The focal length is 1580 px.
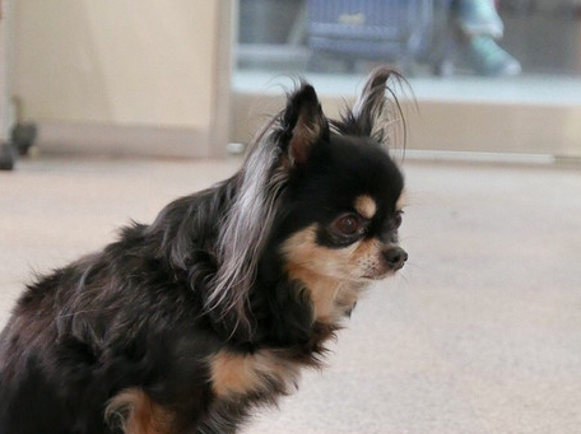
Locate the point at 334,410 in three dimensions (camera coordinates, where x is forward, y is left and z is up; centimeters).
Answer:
(245, -7, -30)

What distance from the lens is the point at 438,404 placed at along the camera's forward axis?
250cm

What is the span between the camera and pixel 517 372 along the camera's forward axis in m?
2.72

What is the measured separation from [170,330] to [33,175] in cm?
332

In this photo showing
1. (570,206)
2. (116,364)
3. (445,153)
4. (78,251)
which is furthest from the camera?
(445,153)

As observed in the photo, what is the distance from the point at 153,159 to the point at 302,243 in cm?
386

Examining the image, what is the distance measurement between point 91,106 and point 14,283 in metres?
2.47

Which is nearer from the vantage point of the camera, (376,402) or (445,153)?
(376,402)

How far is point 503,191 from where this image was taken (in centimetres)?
499

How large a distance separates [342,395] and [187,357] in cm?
84

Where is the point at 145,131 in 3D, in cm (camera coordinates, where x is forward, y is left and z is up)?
(566, 51, 30)

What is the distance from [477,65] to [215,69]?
40.1 inches

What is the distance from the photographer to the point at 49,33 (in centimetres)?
562

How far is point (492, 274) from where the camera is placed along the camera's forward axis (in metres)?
3.60

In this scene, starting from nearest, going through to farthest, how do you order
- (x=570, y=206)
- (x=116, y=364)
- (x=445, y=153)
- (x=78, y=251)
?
1. (x=116, y=364)
2. (x=78, y=251)
3. (x=570, y=206)
4. (x=445, y=153)

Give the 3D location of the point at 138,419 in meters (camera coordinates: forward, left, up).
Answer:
(1.77, 0.17, -0.23)

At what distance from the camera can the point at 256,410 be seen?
6.05ft

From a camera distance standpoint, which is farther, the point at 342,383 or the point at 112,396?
the point at 342,383

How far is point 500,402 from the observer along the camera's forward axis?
2512 mm

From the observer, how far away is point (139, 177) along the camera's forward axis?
5.00 metres

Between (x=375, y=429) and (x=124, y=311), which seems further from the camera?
(x=375, y=429)

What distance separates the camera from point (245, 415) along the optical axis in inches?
71.7

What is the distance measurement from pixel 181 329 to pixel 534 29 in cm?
444
